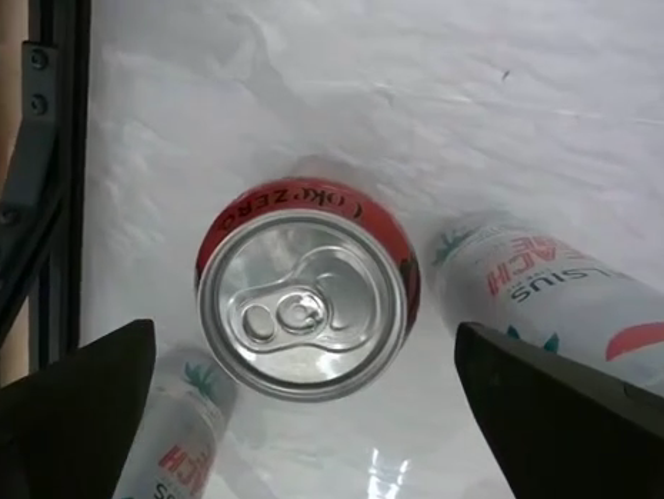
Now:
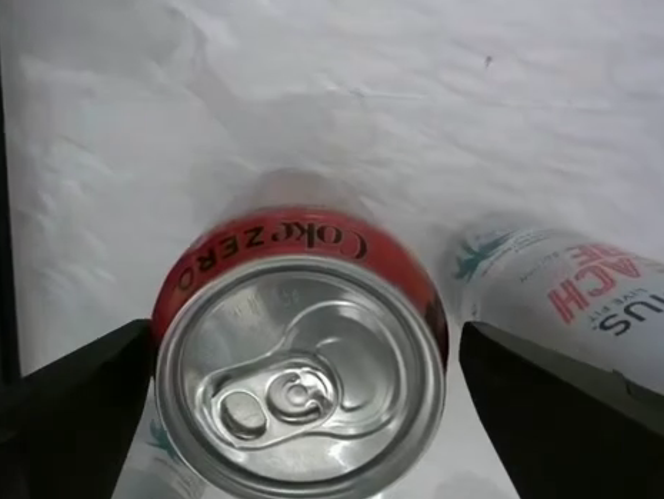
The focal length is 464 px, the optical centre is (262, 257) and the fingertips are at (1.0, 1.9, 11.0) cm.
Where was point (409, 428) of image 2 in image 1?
[381, 348]
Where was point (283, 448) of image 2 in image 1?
[284, 353]
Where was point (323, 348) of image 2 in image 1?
[321, 280]
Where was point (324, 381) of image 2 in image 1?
[320, 304]
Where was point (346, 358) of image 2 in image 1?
[337, 290]
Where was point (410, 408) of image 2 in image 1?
[383, 333]
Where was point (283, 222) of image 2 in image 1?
[303, 187]
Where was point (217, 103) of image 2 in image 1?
[268, 97]
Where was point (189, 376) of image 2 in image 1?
[219, 297]
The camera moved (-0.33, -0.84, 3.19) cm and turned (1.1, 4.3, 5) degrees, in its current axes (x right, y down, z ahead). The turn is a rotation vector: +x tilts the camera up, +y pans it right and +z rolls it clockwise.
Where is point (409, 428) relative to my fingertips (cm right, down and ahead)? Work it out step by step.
In image 1: (381, 348)
Lens distortion: small
With the camera's turn undone = (381, 348) rotated by (-1.1, -4.3, -5) degrees = (353, 347)
Shift in y = 347 - 428 = -81 px
Pixels from centre = 347 - 257 = 90 px
Depth = (focal length * move down - pixels from centre * move ahead) / shift = (464 * (-0.84) - 90 * 3.19) / (-81) = (-389.76 - 287.1) / (-81) = -676.86 / (-81) = 8.4 cm
Right of the camera = (x - centre x) * depth / focal length = (409 - 262) * 8.4 / 464 = 2.7 cm
Down from the camera = (y - centre y) * depth / focal length = (428 - 257) * 8.4 / 464 = 3.1 cm
Offset = (right, down, depth) - fingertips = (2.7, 3.1, 8.4) - (1.0, 1.9, 11.0) = (1.7, 1.2, -2.6) cm
Is that point where the fingertips would close? maybe
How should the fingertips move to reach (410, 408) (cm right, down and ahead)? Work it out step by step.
In image 1: (383, 333)
Lens distortion: small
With the camera's turn undone = (383, 333) rotated by (-1.1, -4.3, -5) degrees = (353, 332)
Shift in y = 332 - 408 = -76 px
Pixels from centre = 332 - 257 = 75 px
Depth = (focal length * move down - pixels from centre * move ahead) / shift = (464 * (-0.84) - 75 * 3.19) / (-76) = (-389.76 - 239.25) / (-76) = -629.01 / (-76) = 8.3 cm
Right of the camera = (x - centre x) * depth / focal length = (410 - 262) * 8.3 / 464 = 2.6 cm
Down from the camera = (y - centre y) * depth / focal length = (408 - 257) * 8.3 / 464 = 2.7 cm
Offset = (right, down, depth) - fingertips = (2.6, 2.7, 8.3) - (1.0, 1.9, 11.0) = (1.6, 0.8, -2.7) cm
Is that point where the fingertips would close? maybe
